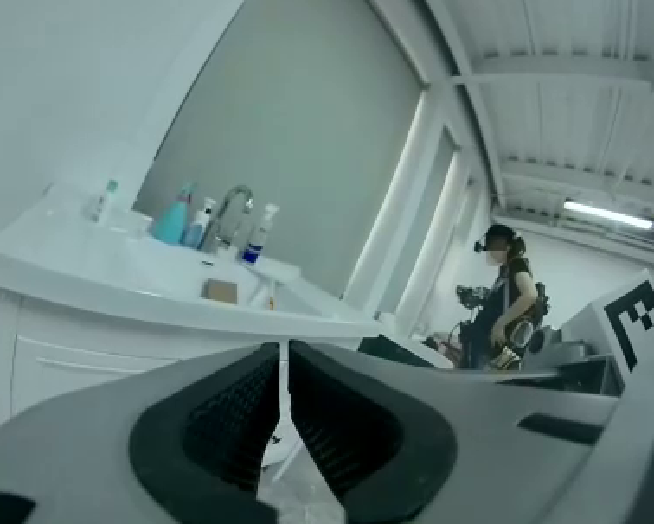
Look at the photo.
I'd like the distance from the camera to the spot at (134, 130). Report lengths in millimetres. 562 millimetres
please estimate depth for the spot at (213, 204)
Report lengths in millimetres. 750 millimetres
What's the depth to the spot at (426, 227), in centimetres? 268.5 centimetres
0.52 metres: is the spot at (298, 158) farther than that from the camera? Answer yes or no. yes
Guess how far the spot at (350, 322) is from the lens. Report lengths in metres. 0.786 metres
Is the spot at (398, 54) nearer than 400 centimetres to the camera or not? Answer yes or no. yes
